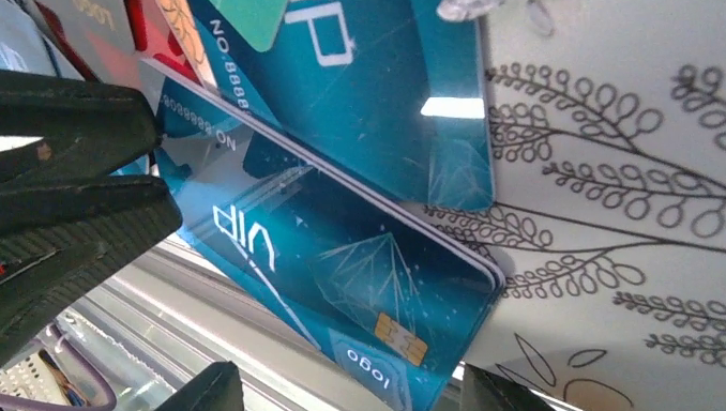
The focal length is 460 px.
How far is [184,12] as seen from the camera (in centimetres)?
8.2

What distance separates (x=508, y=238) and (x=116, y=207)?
0.066m

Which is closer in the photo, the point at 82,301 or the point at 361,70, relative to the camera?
the point at 361,70

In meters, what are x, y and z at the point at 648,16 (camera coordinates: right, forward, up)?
(0.026, 0.043, 0.017)

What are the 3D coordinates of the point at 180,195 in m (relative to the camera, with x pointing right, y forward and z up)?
(-0.047, 0.117, 0.003)

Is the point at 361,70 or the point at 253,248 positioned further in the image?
the point at 253,248

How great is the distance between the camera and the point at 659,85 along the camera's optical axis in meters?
0.045

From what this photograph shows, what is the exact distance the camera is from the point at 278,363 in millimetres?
139

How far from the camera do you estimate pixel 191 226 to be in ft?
0.402

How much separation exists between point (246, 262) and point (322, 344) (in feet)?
0.090

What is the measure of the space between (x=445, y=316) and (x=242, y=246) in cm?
5.5

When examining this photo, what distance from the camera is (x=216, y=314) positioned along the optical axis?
0.524ft

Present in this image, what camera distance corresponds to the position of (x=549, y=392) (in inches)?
2.91

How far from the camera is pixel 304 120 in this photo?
3.02 inches

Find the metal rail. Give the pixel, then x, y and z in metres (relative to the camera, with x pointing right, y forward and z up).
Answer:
(214, 324), at (-0.052, 0.159, -0.042)

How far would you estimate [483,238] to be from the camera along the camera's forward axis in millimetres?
67

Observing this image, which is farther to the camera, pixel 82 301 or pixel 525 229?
pixel 82 301

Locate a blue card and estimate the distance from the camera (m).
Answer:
(321, 249), 0.089 m
